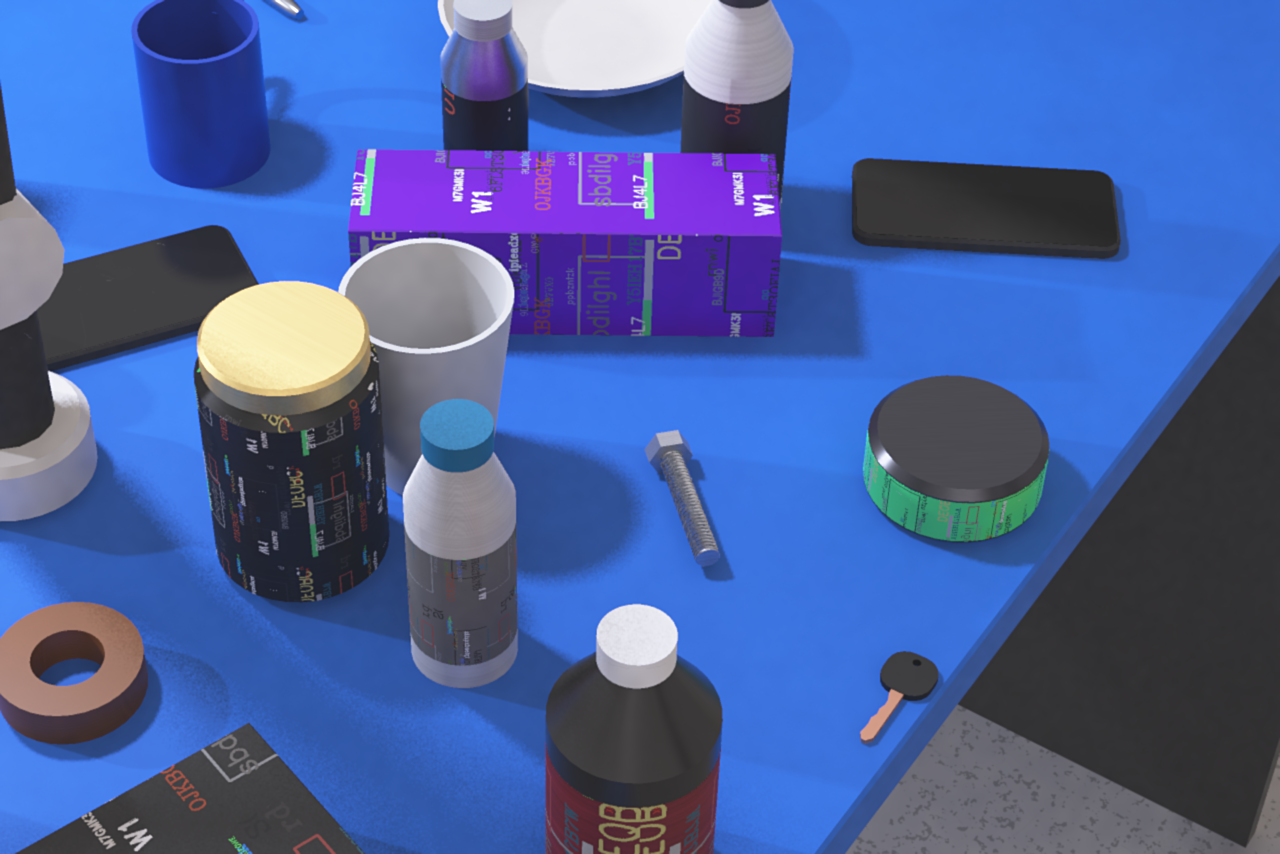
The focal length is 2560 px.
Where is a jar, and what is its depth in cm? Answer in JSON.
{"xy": [292, 441], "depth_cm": 107.8}
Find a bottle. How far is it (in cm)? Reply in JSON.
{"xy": [632, 745], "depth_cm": 95.3}
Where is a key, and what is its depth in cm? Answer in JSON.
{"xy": [901, 687], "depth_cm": 112.2}
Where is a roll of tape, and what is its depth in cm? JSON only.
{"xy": [79, 701], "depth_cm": 108.5}
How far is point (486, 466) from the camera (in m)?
1.049
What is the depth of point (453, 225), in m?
1.244
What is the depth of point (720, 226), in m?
1.248
